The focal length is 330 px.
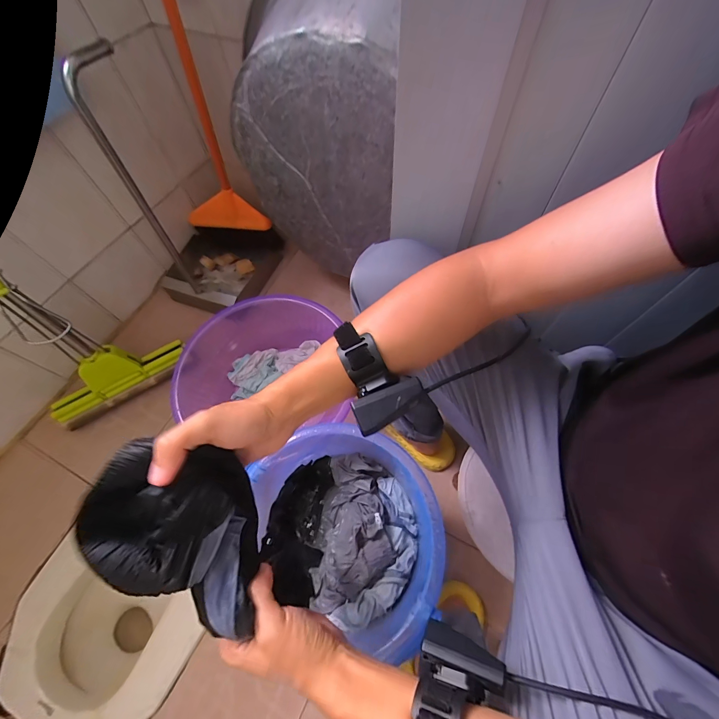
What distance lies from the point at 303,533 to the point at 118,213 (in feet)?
2.87

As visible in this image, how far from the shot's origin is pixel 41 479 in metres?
0.78

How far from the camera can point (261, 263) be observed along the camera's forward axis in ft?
3.64

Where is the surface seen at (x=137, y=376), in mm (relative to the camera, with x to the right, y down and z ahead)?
(-561, 42, 826)

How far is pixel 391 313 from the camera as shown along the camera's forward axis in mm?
304

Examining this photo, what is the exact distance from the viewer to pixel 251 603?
0.884 feet

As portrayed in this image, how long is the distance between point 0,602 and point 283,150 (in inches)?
43.13

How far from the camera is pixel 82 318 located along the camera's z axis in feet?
2.80

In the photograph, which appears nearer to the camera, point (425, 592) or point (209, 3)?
point (425, 592)

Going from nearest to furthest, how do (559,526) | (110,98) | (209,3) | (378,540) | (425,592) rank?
1. (559,526)
2. (425,592)
3. (378,540)
4. (209,3)
5. (110,98)

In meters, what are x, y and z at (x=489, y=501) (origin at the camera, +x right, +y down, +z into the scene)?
(0.219, 0.239, 0.550)

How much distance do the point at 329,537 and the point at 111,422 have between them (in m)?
0.64

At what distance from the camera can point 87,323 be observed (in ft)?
2.86

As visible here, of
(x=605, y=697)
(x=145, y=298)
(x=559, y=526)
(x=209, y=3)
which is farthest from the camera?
(x=145, y=298)

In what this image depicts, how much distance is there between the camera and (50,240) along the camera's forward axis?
0.73m

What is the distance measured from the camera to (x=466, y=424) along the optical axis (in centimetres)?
43.2

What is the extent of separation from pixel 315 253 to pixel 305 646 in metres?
0.75

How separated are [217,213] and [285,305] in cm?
36.7

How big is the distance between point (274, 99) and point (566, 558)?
742mm

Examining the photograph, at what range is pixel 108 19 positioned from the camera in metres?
0.66

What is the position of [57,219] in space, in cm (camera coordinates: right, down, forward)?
(-67.0, -31.2, 72.6)

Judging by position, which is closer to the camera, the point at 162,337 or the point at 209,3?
the point at 209,3

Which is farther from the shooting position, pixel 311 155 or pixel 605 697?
pixel 311 155
